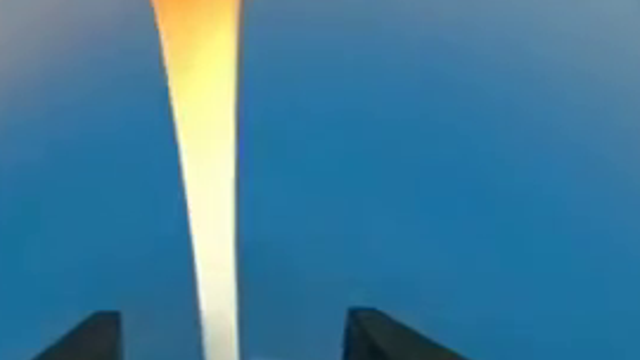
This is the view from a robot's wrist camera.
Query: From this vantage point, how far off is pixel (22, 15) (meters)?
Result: 0.129 m
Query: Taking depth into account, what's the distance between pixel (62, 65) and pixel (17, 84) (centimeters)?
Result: 0.9 cm
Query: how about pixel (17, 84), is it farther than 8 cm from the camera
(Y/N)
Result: Y
